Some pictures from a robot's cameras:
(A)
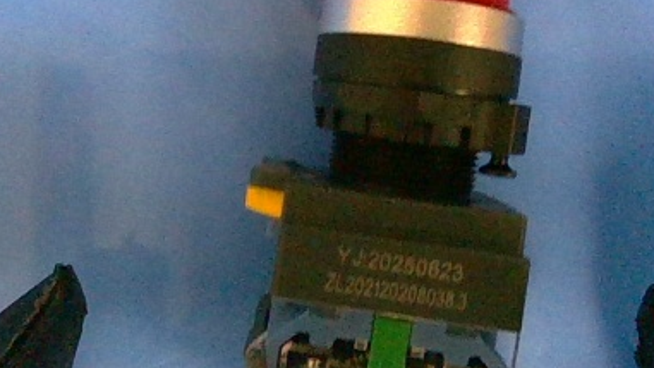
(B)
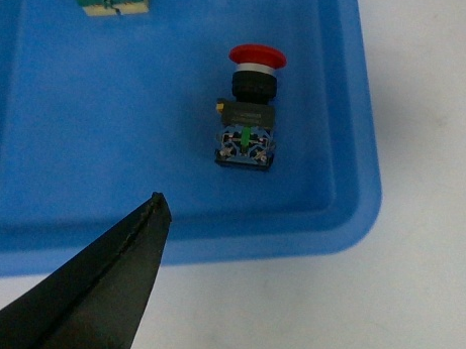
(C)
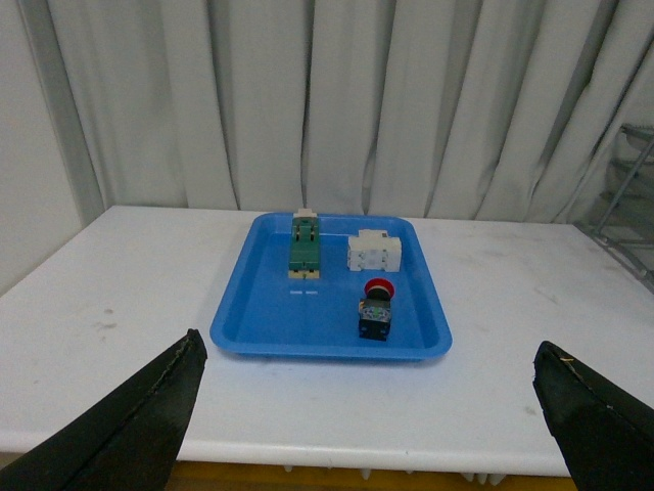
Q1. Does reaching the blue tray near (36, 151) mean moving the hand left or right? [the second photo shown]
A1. left

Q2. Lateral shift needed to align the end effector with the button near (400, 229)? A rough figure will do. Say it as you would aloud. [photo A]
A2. right: five millimetres

